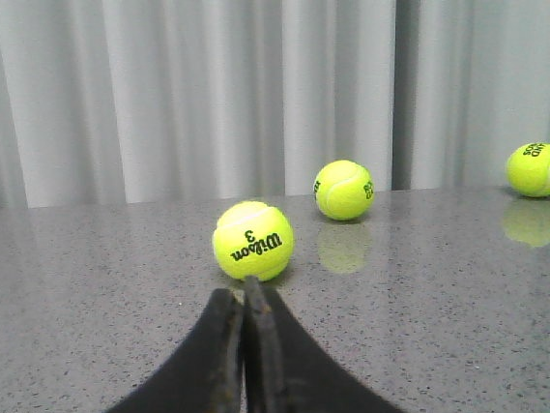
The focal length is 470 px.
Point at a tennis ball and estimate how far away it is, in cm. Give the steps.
Pixel: (252, 236)
Endpoints: (212, 240), (293, 240)
Span in the image = 293 − 212 = 81 px
Real span ≈ 6.7 cm
Distance from the camera = focal length × real span ÷ span in the image = 470 × 6.7 ÷ 81 = 38.9 cm
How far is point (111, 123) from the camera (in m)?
0.662
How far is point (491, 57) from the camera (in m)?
0.631
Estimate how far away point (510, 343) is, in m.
0.294
